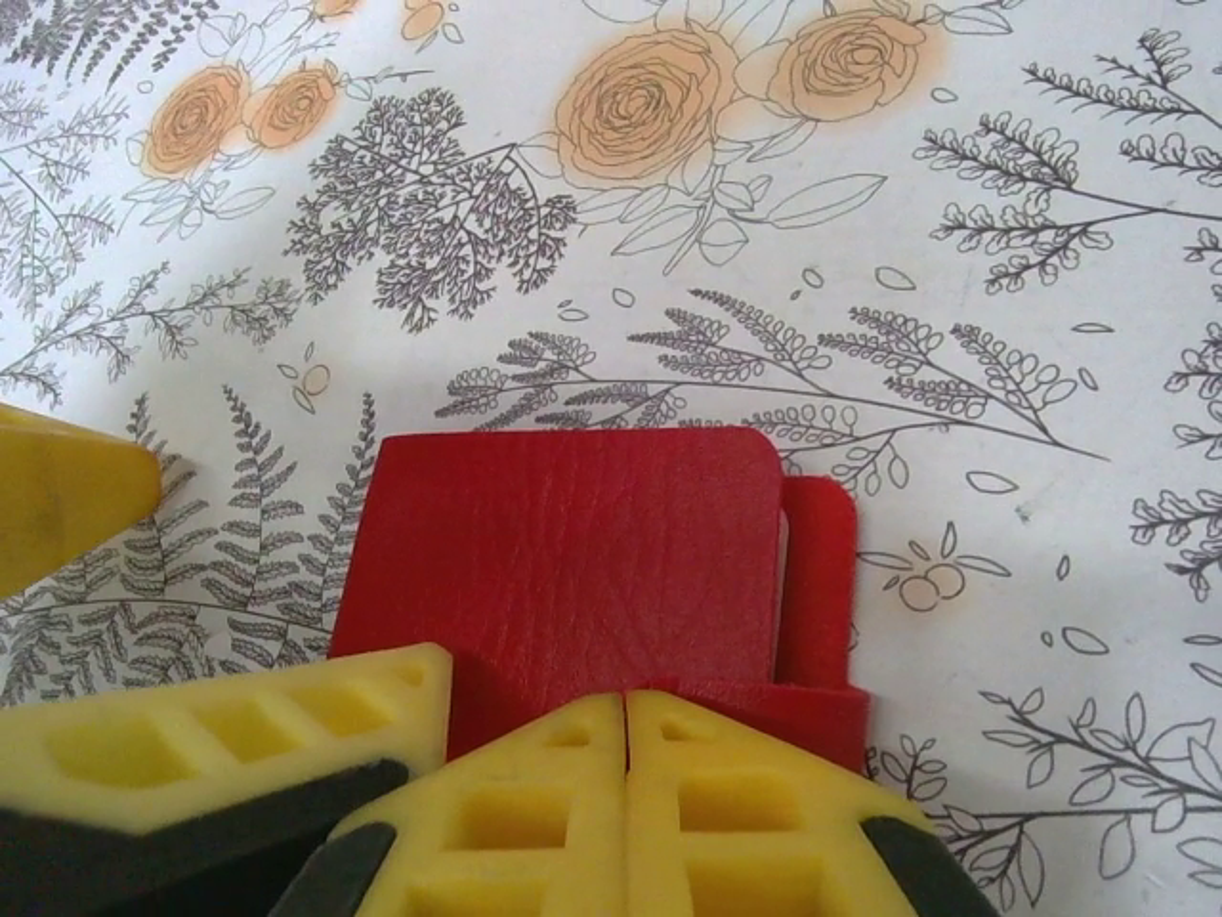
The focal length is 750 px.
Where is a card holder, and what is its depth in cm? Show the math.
Location: (573, 545)
Edge pixels: (346, 584), (852, 600)
Size in the image = sqrt((852 - 346)^2 + (600 - 584)^2) = 506 px
Physical size: about 7.5 cm
Distance from the camera = focal length * physical size / size in the image = 750 * 7.5 / 506 = 11.1 cm
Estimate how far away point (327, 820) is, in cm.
6.9
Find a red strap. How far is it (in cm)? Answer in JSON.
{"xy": [821, 574], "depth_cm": 9.6}
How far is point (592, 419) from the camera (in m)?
0.12
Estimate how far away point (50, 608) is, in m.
0.15
